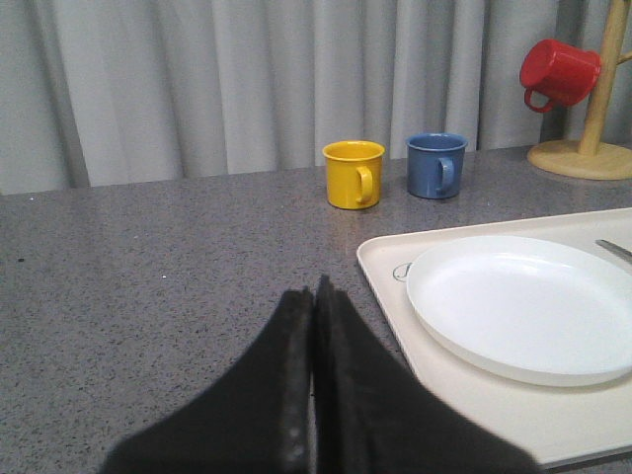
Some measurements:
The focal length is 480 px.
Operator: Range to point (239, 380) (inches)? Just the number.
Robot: 2.9
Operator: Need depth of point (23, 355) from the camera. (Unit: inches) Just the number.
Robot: 14.6
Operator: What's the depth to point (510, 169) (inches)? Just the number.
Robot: 27.5
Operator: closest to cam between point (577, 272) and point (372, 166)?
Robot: point (577, 272)
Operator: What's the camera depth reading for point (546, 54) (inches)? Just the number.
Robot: 24.7
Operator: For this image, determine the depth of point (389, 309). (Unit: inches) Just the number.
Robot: 15.8
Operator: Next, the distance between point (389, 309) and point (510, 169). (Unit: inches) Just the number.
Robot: 15.6
